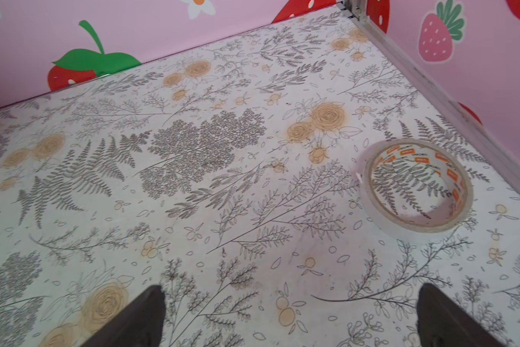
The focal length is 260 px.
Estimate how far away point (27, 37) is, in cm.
38.1
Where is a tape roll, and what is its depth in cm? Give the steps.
Position in the image: (406, 229)
Endpoints: (362, 202), (468, 174)
Apparent size = √((468 - 362)² + (202 - 174)²) = 110 px
Physical size ≈ 9.4 cm
Depth = focal length × physical size / apparent size = 260 × 9.4 / 110 = 22.2 cm
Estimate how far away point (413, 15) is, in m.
0.379
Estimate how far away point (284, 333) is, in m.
0.198
